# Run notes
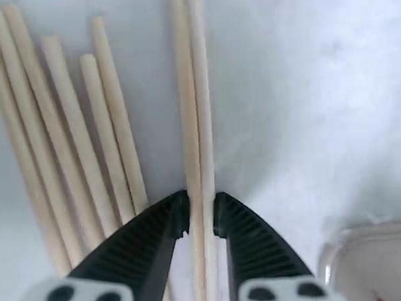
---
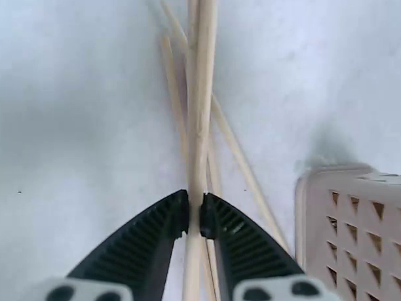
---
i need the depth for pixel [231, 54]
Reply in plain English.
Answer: 0.179 m, roughly.
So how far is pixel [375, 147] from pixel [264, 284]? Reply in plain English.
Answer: Around 0.179 m, point to point.
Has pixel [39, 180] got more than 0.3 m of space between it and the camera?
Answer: no
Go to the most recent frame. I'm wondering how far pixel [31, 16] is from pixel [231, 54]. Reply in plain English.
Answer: Best guess: 0.108 m.
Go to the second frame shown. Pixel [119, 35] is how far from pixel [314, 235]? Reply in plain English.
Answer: I get 0.169 m.
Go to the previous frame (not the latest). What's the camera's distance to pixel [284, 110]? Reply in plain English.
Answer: Looks like 0.128 m.
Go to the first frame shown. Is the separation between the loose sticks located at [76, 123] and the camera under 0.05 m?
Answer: no
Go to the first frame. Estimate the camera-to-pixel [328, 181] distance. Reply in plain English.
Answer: Maybe 0.139 m.
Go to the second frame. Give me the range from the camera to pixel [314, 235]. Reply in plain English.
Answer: Maybe 0.190 m.
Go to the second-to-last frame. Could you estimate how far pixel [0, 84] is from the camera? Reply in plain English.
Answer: Pixel [0, 84] sits about 0.117 m away.
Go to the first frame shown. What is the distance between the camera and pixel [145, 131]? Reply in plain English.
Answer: Close to 0.130 m.
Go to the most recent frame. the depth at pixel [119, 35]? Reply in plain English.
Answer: About 0.164 m from the camera.
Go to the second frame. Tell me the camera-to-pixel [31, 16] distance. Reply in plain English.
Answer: That's 0.153 m.
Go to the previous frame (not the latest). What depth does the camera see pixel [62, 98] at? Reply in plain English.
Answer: Roughly 0.120 m.
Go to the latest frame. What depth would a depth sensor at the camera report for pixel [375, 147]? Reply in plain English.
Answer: Looks like 0.213 m.
